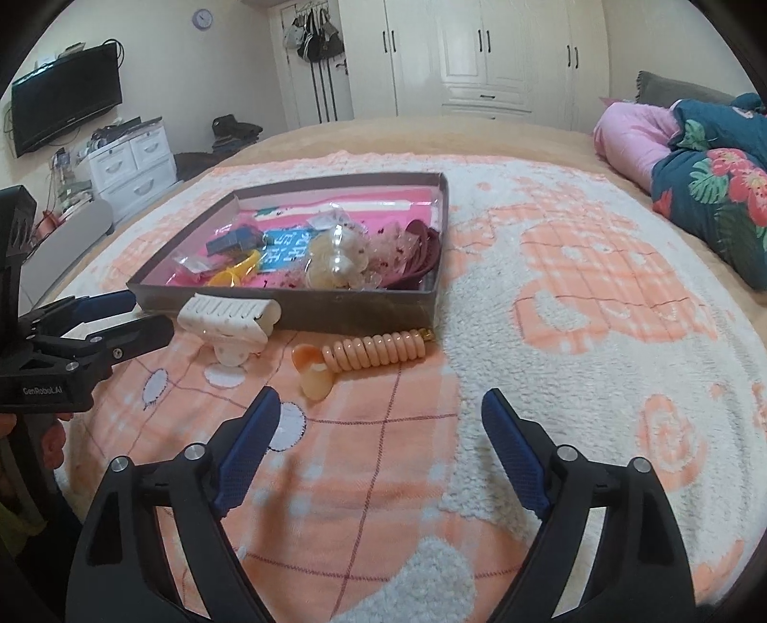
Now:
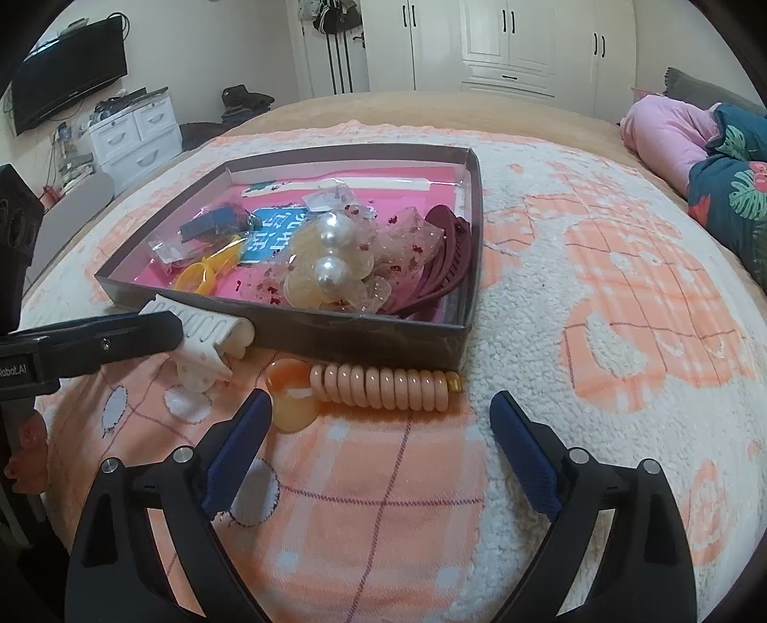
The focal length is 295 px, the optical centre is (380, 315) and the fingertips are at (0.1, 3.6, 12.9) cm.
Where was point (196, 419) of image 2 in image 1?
[233, 384]
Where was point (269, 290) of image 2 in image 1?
[290, 286]
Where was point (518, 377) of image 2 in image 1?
[479, 334]
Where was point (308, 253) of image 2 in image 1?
[323, 254]
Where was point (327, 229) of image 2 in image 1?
[335, 237]
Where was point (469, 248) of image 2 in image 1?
[438, 248]
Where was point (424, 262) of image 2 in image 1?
[405, 260]
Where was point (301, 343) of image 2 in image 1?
[316, 320]
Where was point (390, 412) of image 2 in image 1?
[386, 366]
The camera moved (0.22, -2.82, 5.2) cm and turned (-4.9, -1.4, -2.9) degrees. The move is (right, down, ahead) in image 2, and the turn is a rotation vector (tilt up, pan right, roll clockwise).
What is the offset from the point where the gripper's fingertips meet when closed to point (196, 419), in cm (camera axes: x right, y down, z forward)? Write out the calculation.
In image 1: (233, 384)
Lens distortion: too large to triangulate
Depth ≈ 12.1 cm
Right of the camera ≈ -9.3 cm
Down from the camera ≈ 5.3 cm
Offset = (right, down, depth) − fingertips = (-9.3, 5.3, 12.1) − (0.1, 3.6, 12.9) = (-9.4, 1.7, -0.8) cm
Would closing now pinch that exact spot? no
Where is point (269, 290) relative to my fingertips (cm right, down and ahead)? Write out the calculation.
In image 1: (290, 286)
Lens distortion: small
With the camera's turn undone = (290, 286) rotated by (4.9, 1.4, 2.9) degrees = (299, 256)
Disparity in y = 256 − 290 = -34 px
Pixels from centre = 256 − 315 = -59 px
Depth = (focal length × move down − pixels from centre × move ahead) ÷ disparity = (295 × (-2.82) − (-59) × 5.2) ÷ (-34) = (-831.9 − (-306.8)) ÷ (-34) = -525.1 ÷ (-34) = 15.4 cm
Right of the camera ≈ -6.1 cm
Down from the camera ≈ -1.4 cm
Offset = (right, down, depth) − fingertips = (-6.1, -1.4, 15.4) − (0.1, 3.6, 12.9) = (-6.2, -5.0, 2.5) cm
Would closing now pinch that exact spot? no
